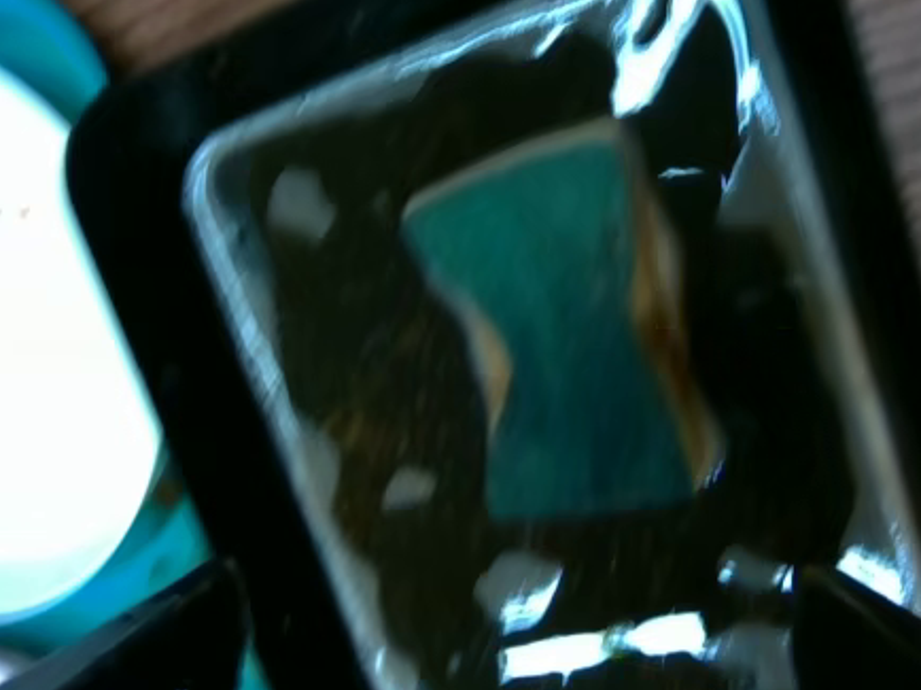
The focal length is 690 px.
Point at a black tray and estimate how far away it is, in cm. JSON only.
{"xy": [130, 200], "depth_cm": 18.9}
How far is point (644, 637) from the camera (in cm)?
20.7
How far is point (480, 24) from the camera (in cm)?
18.3
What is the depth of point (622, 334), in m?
0.168
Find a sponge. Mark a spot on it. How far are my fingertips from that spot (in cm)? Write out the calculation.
Where the fingertips would meet: at (514, 598), depth ≈ 9.5 cm
Sponge: at (565, 330), depth ≈ 17.0 cm
Ahead = object depth − fingertip depth = 17.0 − 9.5 = 7.5 cm
Right of the fingertips ≈ 1.2 cm
Down from the fingertips ≈ -3.9 cm
Straight-line distance = √(ahead² + right² + down²) = √(7.5² + 1.2² + (-3.9)²) = 8.5 cm
